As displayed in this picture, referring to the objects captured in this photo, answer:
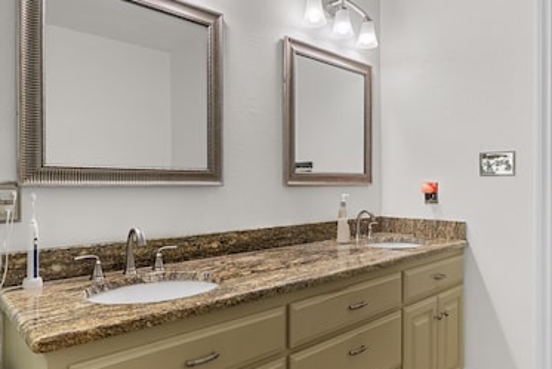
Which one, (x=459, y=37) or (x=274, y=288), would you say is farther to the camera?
(x=459, y=37)

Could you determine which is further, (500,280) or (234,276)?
(500,280)

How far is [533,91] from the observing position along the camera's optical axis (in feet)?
7.01

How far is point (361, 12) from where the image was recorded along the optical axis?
2.51m

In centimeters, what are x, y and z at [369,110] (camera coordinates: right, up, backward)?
(60, 47, -273)

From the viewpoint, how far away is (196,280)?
158 cm

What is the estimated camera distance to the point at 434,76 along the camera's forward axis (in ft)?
8.41

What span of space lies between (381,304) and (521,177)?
3.52 ft

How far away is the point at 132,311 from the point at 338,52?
6.40ft

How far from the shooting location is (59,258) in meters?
1.48

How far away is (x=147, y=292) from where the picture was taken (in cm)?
151

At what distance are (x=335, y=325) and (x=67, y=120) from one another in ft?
3.94

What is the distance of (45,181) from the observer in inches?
57.5

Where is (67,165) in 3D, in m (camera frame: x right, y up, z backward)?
(-0.72, 0.07, -1.52)

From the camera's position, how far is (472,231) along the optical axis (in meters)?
2.39

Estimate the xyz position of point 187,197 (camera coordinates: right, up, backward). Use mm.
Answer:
(-379, -58, -1864)

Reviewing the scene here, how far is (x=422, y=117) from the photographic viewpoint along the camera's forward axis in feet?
8.61

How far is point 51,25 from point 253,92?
91 centimetres

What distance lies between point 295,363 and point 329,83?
5.24 feet

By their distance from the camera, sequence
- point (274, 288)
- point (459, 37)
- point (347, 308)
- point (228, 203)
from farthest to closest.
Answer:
point (459, 37) > point (228, 203) > point (347, 308) > point (274, 288)

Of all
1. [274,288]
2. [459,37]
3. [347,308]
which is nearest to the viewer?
[274,288]

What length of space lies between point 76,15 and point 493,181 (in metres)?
2.11
